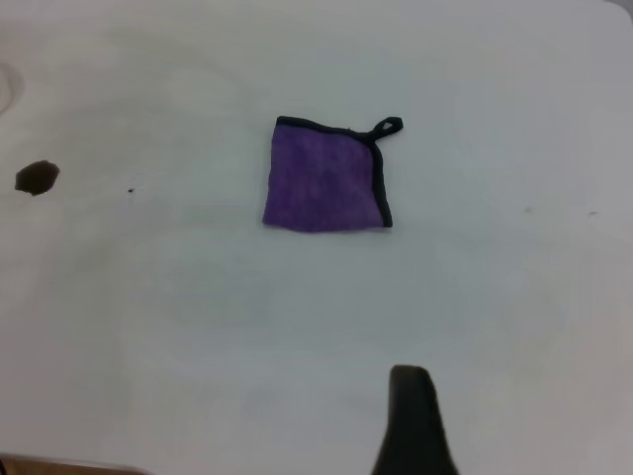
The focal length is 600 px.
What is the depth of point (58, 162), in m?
0.583
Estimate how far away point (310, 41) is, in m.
0.669
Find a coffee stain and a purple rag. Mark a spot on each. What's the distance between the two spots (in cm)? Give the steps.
Coffee stain: at (37, 177), depth: about 57.4 cm
Purple rag: at (326, 175), depth: about 56.2 cm
Difference across the image: about 27.4 cm
Depth difference = 57.4 - 56.2 = 1.2 cm
Total distance = sqrt(difference across the image^2 + depth difference^2) = sqrt(27.4^2 + 1.2^2) = 27.4 cm
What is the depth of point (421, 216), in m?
0.554
